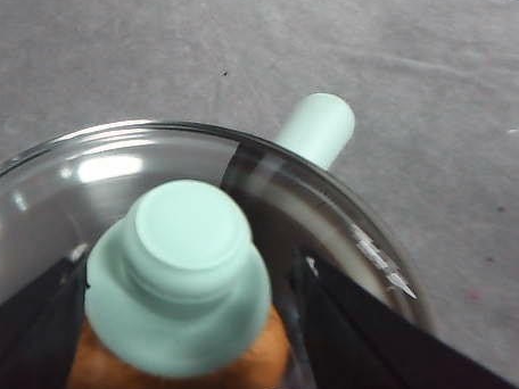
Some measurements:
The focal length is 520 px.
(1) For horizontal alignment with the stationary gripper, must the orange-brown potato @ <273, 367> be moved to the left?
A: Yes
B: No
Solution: A: Yes
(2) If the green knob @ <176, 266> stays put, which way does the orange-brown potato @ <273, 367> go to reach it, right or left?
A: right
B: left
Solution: B: left
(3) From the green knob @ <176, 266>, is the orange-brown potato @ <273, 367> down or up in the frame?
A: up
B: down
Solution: B: down
